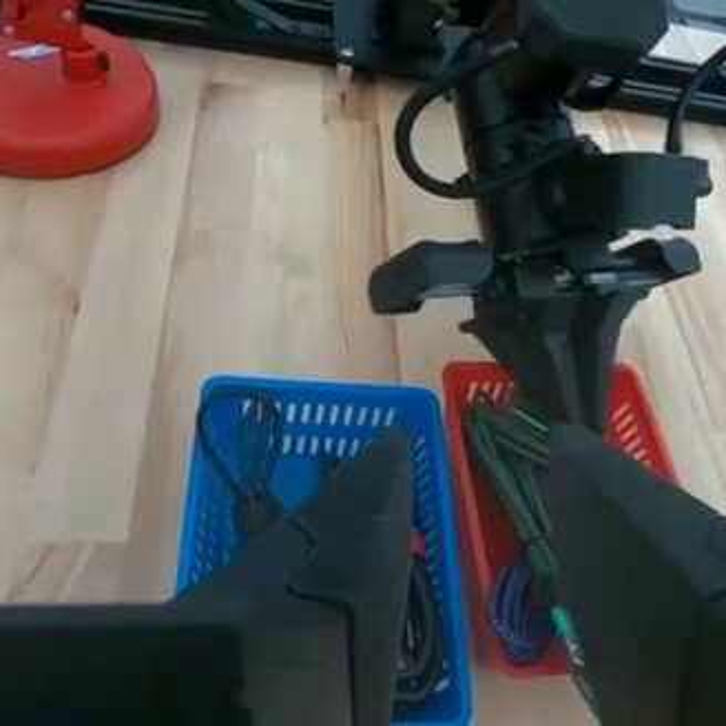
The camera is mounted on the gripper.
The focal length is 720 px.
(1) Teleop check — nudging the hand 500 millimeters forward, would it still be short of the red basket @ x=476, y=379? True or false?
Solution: False.
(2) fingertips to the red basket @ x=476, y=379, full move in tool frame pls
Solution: Right 20 millimeters, down 100 millimeters, forward 249 millimeters.
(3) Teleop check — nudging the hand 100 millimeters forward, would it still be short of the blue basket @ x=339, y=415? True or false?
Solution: True.
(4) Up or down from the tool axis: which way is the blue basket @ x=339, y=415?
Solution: Down.
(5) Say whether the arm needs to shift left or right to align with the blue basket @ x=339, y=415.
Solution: Left.
